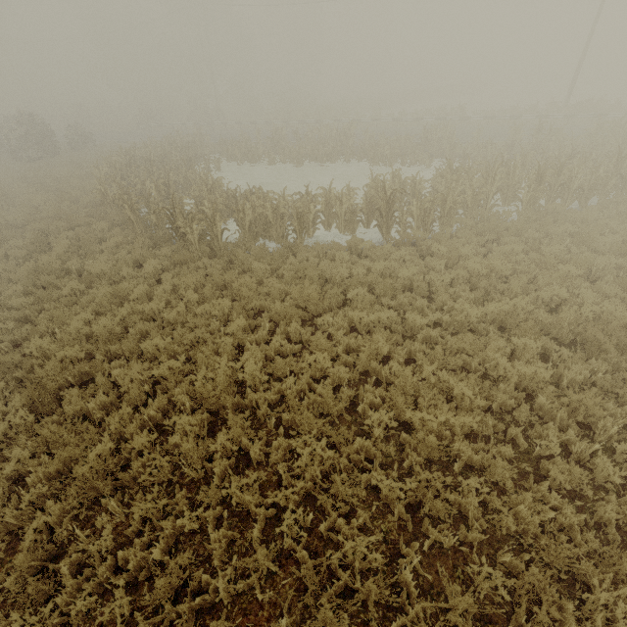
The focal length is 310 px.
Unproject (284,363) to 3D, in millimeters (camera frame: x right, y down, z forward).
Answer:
(-574, 1002, 6227)

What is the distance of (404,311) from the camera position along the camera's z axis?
806 centimetres

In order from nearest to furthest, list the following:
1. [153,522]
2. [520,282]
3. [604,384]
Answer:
[153,522] → [604,384] → [520,282]

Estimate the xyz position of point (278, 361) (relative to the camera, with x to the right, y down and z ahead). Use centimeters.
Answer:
(-68, 95, 614)

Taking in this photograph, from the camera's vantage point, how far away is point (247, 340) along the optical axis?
23.5 feet

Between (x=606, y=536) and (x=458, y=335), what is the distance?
3.59m

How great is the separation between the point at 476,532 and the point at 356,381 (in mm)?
3018

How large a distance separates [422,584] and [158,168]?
22.3m

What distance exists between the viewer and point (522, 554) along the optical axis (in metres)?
3.87

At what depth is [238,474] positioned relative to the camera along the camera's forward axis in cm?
498

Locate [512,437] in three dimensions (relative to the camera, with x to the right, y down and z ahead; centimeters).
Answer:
(330, 205, 520)

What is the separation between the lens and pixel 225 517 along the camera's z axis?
432cm

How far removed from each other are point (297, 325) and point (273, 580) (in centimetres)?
458

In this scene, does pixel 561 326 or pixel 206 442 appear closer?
pixel 206 442

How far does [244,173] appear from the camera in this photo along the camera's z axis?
76.3 feet

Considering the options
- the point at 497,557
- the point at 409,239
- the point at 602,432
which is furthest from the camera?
the point at 409,239

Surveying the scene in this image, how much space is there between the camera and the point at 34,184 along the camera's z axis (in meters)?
19.3

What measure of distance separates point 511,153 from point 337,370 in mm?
20337

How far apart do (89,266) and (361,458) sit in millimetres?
10230

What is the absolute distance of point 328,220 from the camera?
1240cm

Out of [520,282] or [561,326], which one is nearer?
[561,326]
